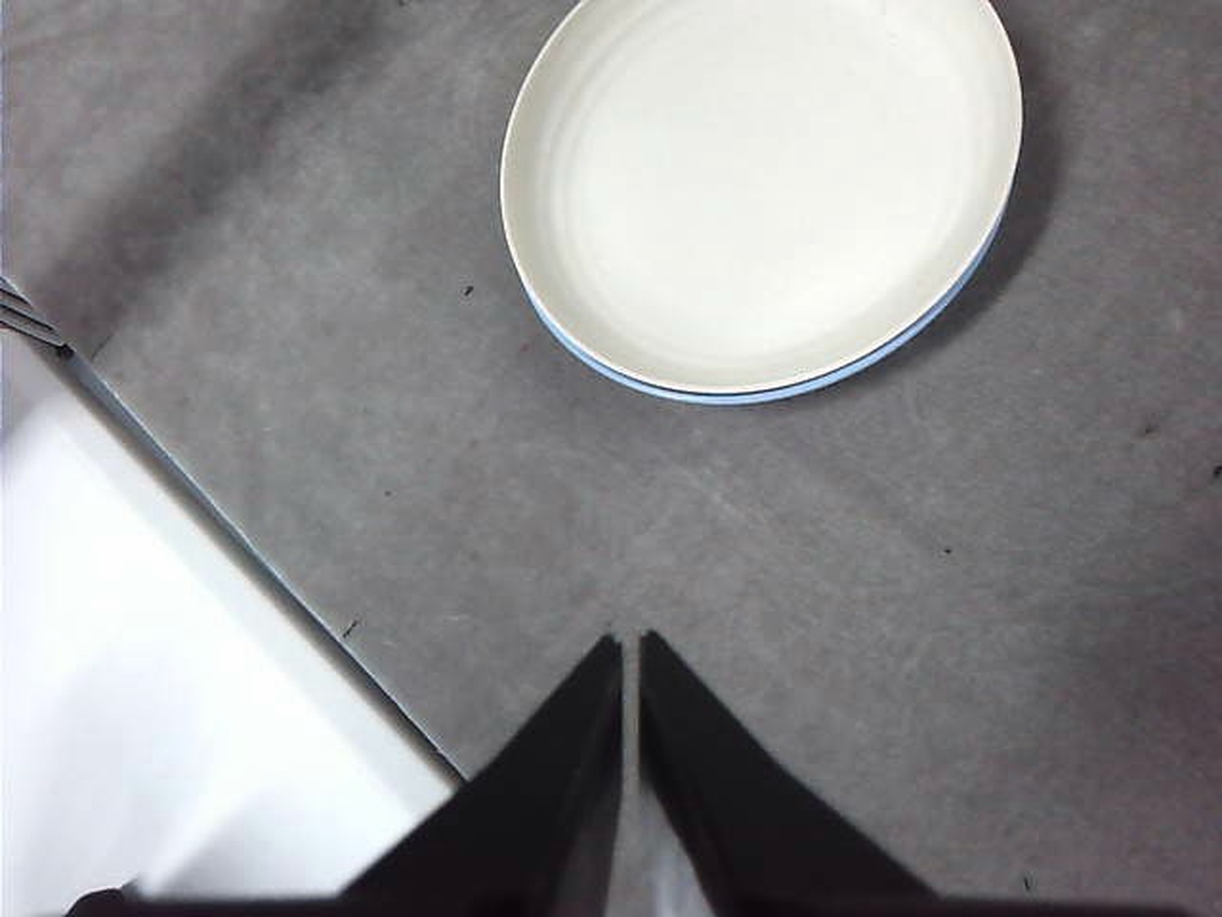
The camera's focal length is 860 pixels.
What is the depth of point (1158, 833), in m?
0.264
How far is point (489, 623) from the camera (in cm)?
34.6
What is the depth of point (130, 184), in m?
0.474
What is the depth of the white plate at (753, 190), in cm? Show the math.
Physical size ≈ 19.7 cm
Opposite edges: (503, 199), (1005, 199)
Size in pixels = 1005 − 503 = 502 px
Depth = focal length × physical size / size in pixels = 860 × 19.7 / 502 = 33.7 cm
